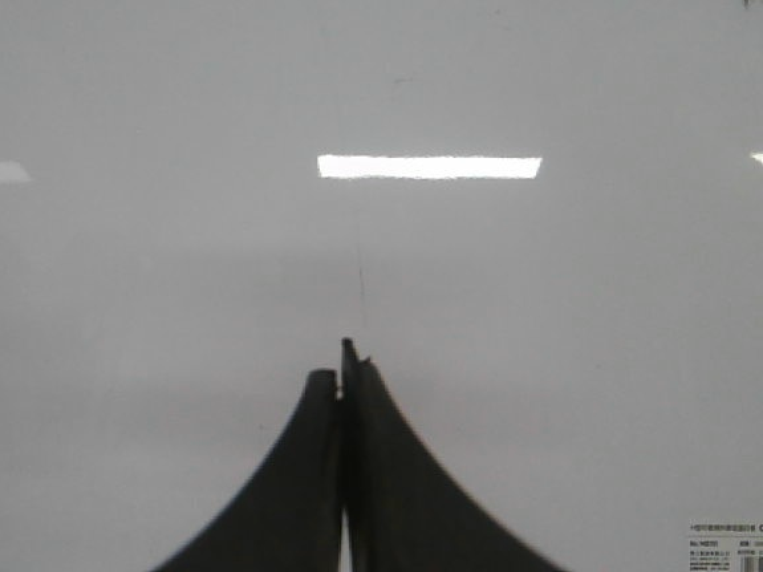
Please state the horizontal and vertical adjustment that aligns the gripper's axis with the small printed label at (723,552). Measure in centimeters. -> right by 16.9 centimeters, down by 16.2 centimeters
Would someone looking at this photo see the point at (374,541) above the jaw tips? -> no
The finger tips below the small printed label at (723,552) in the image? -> no
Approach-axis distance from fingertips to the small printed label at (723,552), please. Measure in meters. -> roughly 0.128 meters
